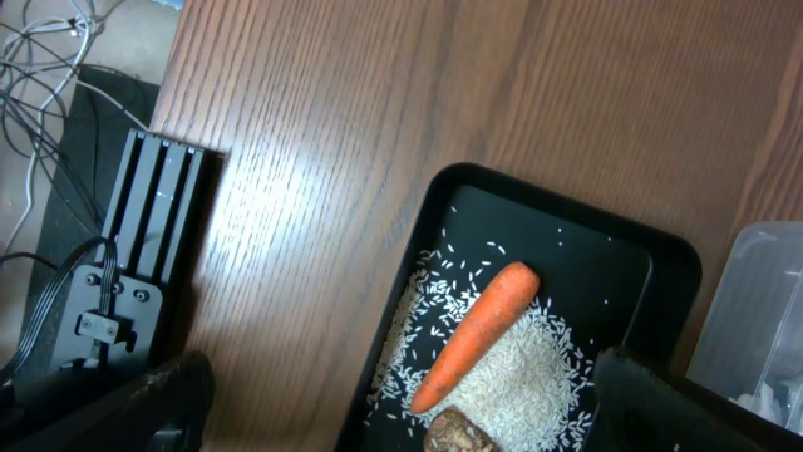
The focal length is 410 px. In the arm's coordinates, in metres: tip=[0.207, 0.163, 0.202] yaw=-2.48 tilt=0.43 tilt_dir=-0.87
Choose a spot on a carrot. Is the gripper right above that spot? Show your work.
Carrot: pixel (497, 309)
Going straight down, the gripper lands at: (408, 266)
Offset right in the picture: about 0.063 m
Offset up in the picture: about -0.027 m
Picture right, in the arm's axes = (cos(yaw), sin(yaw)) = (cos(-2.48), sin(-2.48)) = (-0.789, -0.614)
Picture up, in the arm's axes = (-sin(yaw), cos(yaw)) = (0.614, -0.789)
Move = offset right * picture right + offset up * picture up = 0.063 * (-0.789, -0.614) + (-0.027) * (0.614, -0.789) = (-0.066, -0.017) m
Goal = tip + move = (0.207, 0.163) + (-0.066, -0.017) = (0.141, 0.146) m
Distance to move = sqrt((-0.066)^2 + (-0.017)^2) = 0.068 m
Lined up (within 0.02 m)? 0.068 >= 0.02, so no
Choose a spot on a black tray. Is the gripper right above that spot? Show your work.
Black tray: pixel (620, 271)
Going straight down, the gripper lands at: (408, 266)
Offset right in the picture: about 0.157 m
Offset up in the picture: about -0.003 m
Picture right, in the arm's axes = (cos(yaw), sin(yaw)) = (cos(-2.48), sin(-2.48)) = (-0.789, -0.614)
Picture up, in the arm's axes = (-sin(yaw), cos(yaw)) = (0.614, -0.789)
Move = offset right * picture right + offset up * picture up = 0.157 * (-0.789, -0.614) + (-0.003) * (0.614, -0.789) = (-0.126, -0.094) m
Goal = tip + move = (0.207, 0.163) + (-0.126, -0.094) = (0.081, 0.069) m
Distance to move = sqrt((-0.126)^2 + (-0.094)^2) = 0.157 m
Lined up (within 0.02 m)? 0.157 >= 0.02, so no
